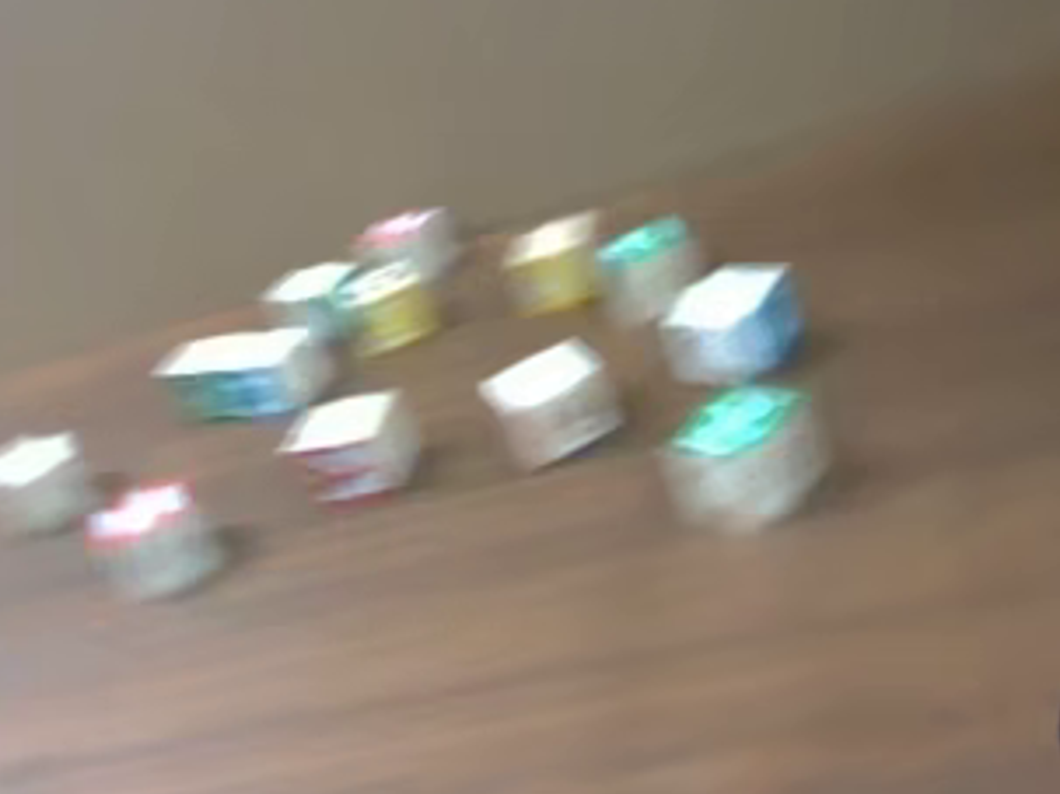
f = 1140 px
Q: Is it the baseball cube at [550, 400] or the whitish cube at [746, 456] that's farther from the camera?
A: baseball cube
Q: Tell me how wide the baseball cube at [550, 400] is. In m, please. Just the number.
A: 0.044
